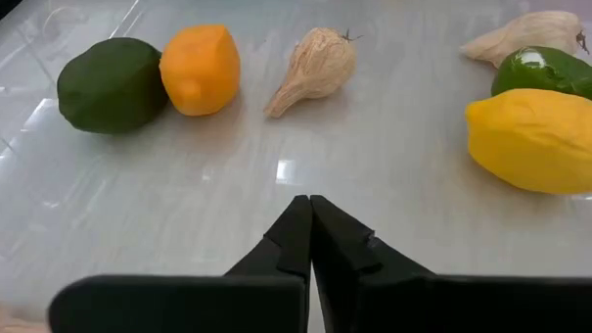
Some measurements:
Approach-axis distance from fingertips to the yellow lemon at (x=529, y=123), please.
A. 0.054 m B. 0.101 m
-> A.
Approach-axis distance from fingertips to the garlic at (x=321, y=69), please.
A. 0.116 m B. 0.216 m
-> A.
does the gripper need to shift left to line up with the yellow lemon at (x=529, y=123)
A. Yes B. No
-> B.
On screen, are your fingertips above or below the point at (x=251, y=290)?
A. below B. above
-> B.
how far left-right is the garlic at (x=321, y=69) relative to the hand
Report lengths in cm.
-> Right 1.5 cm.
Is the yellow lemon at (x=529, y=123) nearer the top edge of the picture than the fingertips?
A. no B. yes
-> B.
